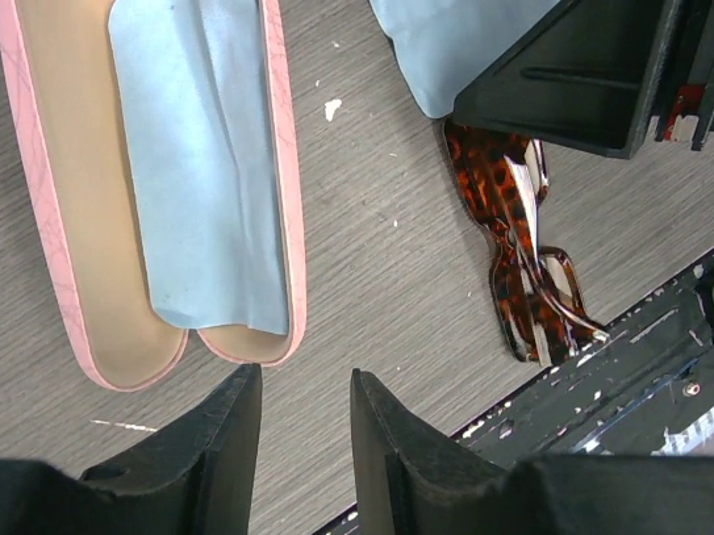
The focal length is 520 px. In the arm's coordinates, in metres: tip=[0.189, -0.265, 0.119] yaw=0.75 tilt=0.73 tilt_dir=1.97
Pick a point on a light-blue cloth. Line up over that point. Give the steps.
Light-blue cloth: at (188, 55)
Spot straight below the gripper: (253, 323)
Gap right in the picture ≈ -0.023 m
Gap up in the picture ≈ 0.104 m
Picture right, in the arm's axes = (cos(yaw), sin(yaw)) = (cos(0.75), sin(0.75)) = (0.732, 0.682)
Picture up, in the arm's axes = (-sin(yaw), cos(yaw)) = (-0.682, 0.732)
Move = gap right * picture right + gap up * picture up = -0.023 * (0.732, 0.682) + 0.104 * (-0.682, 0.732) = (-0.088, 0.060) m
Target = tip + move = (0.189, -0.265) + (-0.088, 0.060) = (0.101, -0.205) m
Length of the move = sqrt((-0.088)^2 + 0.060^2) = 0.107 m
Lined up before the move (within 0.02 m)? 0.107 >= 0.02, so no
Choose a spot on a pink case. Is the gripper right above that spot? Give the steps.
Pink case: at (128, 348)
Spot straight below the gripper: (253, 323)
Gap right in the picture ≈ -0.051 m
Gap up in the picture ≈ -0.006 m
Picture right, in the arm's axes = (cos(yaw), sin(yaw)) = (cos(0.75), sin(0.75)) = (0.732, 0.682)
Picture up, in the arm's axes = (-sin(yaw), cos(yaw)) = (-0.682, 0.732)
Move = gap right * picture right + gap up * picture up = -0.051 * (0.732, 0.682) + (-0.006) * (-0.682, 0.732) = (-0.033, -0.039) m
Target = tip + move = (0.189, -0.265) + (-0.033, -0.039) = (0.156, -0.304) m
Length of the move = sqrt((-0.033)^2 + (-0.039)^2) = 0.051 m
Lined up (within 0.02 m)? 0.051 >= 0.02, so no
